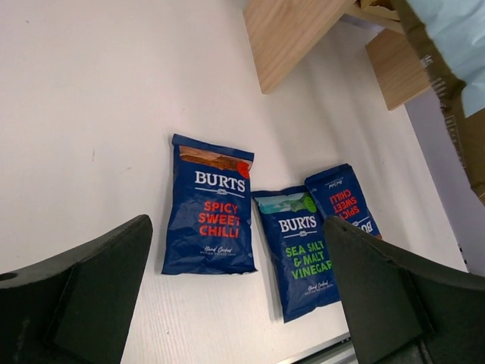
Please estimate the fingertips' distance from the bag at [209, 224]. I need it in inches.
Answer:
Around 10.0 inches.
